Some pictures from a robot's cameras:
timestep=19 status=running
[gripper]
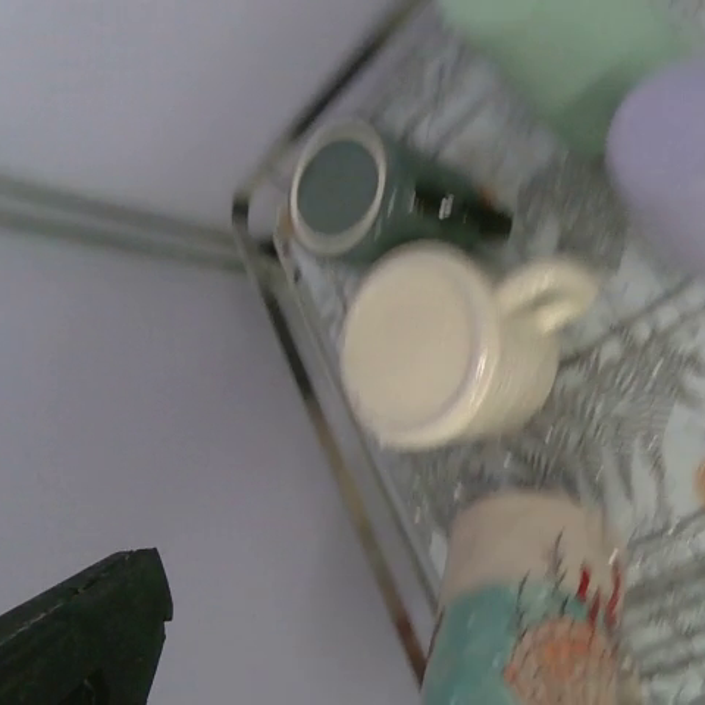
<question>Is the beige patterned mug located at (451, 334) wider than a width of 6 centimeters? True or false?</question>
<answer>True</answer>
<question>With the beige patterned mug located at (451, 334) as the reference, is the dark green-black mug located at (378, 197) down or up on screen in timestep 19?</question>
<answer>up</answer>
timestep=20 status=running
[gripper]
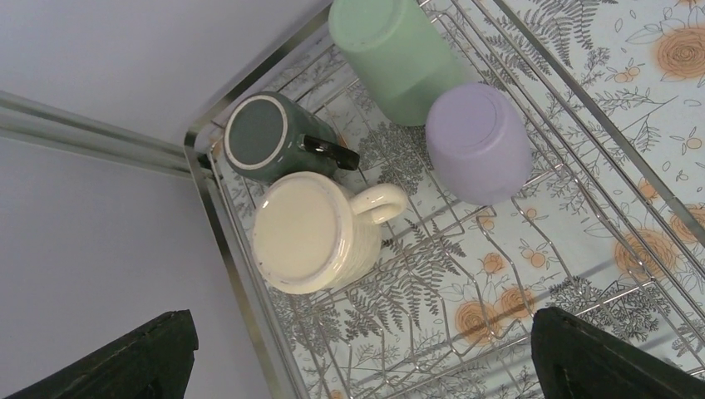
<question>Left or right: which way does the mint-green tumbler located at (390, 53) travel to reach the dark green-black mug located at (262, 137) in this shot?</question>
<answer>left</answer>
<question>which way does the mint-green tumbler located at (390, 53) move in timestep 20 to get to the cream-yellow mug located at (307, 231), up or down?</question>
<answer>down</answer>
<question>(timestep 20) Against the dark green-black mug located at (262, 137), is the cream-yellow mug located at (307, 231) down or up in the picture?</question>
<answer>down</answer>
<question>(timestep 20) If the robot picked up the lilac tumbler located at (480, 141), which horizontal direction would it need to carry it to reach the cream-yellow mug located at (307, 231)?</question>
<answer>left</answer>
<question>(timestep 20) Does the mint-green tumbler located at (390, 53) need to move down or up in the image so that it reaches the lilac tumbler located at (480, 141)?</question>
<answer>down</answer>
